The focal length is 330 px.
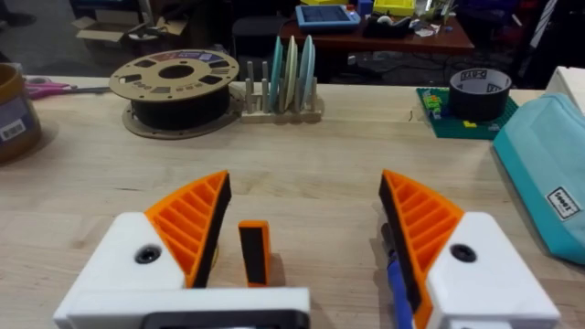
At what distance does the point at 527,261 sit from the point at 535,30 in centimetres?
250.0

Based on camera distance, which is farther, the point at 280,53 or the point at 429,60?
the point at 429,60

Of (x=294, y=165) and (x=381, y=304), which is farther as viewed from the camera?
(x=294, y=165)

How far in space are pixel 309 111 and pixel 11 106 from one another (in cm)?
41.1

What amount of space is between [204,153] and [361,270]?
0.27m

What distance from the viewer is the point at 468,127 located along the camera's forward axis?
0.53 meters

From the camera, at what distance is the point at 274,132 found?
0.52 m

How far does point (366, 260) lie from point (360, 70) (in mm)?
2691

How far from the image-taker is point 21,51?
3152 millimetres

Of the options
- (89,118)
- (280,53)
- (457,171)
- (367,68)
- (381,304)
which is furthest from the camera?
(367,68)

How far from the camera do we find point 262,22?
8.738 ft

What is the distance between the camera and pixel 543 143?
394 mm

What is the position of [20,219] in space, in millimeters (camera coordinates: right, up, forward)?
(-313, -69, 378)

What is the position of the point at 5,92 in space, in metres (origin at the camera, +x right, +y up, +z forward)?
(-0.378, 0.087, 0.434)

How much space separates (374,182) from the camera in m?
0.43

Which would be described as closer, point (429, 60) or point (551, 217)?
point (551, 217)

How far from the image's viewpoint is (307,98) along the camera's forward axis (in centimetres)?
54.2

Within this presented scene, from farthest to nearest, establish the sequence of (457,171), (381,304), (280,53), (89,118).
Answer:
(89,118) → (280,53) → (457,171) → (381,304)

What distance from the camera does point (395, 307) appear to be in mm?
275

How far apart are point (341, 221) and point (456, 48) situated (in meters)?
1.02

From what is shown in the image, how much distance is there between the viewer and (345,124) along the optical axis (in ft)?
1.78

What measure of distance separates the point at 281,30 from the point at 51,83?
33.30 inches

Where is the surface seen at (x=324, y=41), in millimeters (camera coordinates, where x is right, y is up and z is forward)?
(102, 425, 1205)
